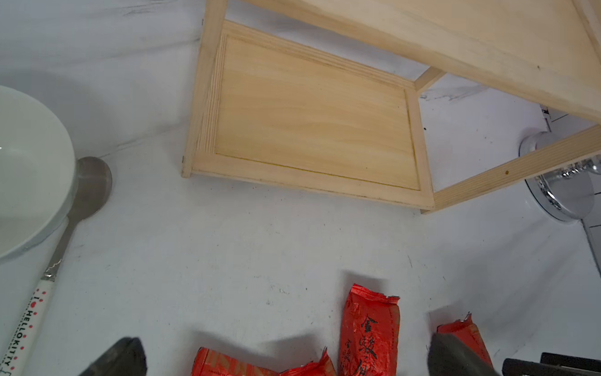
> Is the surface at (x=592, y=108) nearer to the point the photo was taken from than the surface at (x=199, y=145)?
yes
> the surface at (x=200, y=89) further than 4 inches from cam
yes
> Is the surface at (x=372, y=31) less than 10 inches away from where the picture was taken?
yes
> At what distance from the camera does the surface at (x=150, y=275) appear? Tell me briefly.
Roughly 10.0 inches from the viewpoint.
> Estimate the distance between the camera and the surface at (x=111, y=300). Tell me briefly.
Estimated at 9.3 inches.
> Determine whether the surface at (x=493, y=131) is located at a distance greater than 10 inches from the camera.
yes
